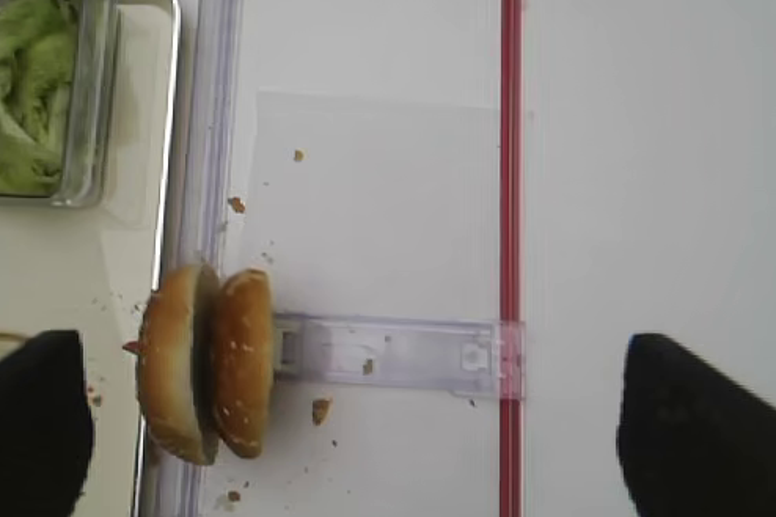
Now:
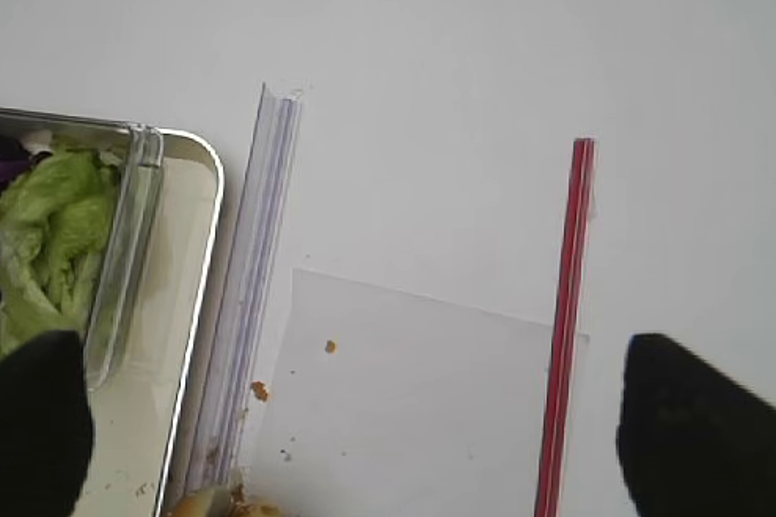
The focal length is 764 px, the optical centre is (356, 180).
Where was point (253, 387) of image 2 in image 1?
[230, 202]
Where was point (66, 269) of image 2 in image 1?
[38, 107]
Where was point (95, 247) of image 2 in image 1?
[63, 80]
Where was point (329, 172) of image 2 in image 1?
out of view
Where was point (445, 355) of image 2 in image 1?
[404, 148]
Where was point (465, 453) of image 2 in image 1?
[431, 230]
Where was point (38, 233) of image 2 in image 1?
[7, 71]
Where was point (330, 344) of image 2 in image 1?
[298, 154]
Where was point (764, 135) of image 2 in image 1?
out of view
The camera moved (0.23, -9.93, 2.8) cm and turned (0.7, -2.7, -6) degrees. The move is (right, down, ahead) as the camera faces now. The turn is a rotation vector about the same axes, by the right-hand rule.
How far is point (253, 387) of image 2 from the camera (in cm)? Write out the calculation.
In image 1: (230, 202)
Lens distortion: small
With the camera's turn undone = (230, 202) rotated by (-0.7, 2.7, 6) degrees = (265, 200)
Parallax in y = 200 − 387 = -187 px
Pixels from centre = 200 − 180 = 20 px
Depth = (focal length × move down − pixels from centre × move ahead) ÷ parallax = (764 × (-9.93) − 20 × 2.8) ÷ (-187) = (-7586.52 − 56) ÷ (-187) = -7642.52 ÷ (-187) = 40.9 cm
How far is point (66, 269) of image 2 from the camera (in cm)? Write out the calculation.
In image 1: (38, 107)
Lens distortion: small
With the camera's turn undone = (38, 107) rotated by (-0.7, 2.7, 6) degrees = (88, 87)
Parallax in y = 87 − 269 = -182 px
Pixels from centre = 87 − 180 = -93 px
Depth = (focal length × move down − pixels from centre × move ahead) ÷ parallax = (764 × (-9.93) − (-93) × 2.8) ÷ (-182) = (-7586.52 − (-260.4)) ÷ (-182) = -7326.12 ÷ (-182) = 40.3 cm
